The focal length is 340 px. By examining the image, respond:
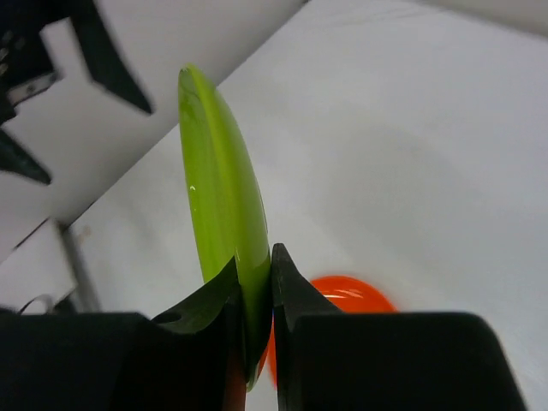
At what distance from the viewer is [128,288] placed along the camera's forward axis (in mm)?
511

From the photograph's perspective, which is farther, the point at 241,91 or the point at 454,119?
the point at 241,91

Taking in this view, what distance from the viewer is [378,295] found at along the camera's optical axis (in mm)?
352

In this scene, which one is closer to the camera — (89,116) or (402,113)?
(402,113)

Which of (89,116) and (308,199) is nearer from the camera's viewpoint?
(308,199)

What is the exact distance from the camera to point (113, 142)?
25.21 inches

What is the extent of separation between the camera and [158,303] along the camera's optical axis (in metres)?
0.476

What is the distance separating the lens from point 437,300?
0.341 metres

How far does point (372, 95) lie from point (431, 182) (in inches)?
6.51

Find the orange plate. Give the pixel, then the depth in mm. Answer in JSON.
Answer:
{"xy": [342, 295], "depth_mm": 372}

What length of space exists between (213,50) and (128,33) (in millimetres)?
159

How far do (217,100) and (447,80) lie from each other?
1.390ft

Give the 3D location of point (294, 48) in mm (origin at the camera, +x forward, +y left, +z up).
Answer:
(598, -33, 283)

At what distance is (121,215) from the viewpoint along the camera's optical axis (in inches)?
23.23

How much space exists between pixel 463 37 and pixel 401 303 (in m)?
0.379

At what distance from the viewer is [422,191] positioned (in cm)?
39.5

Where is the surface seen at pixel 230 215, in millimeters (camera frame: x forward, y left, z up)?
(108, 14, -2)

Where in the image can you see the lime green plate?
(218, 215)

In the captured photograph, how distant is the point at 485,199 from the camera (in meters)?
0.363
